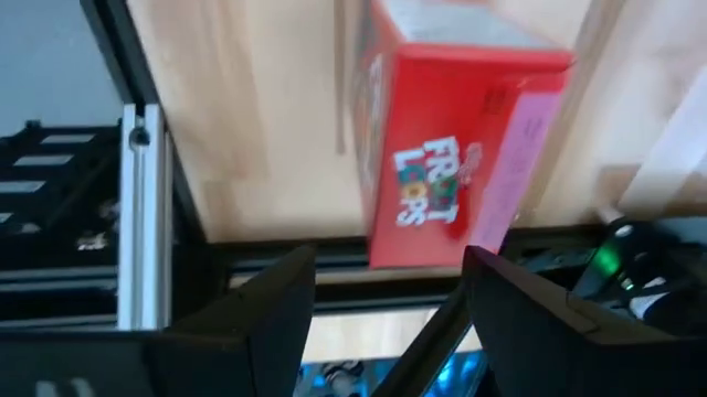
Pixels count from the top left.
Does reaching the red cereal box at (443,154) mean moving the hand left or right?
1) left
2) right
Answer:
2) right
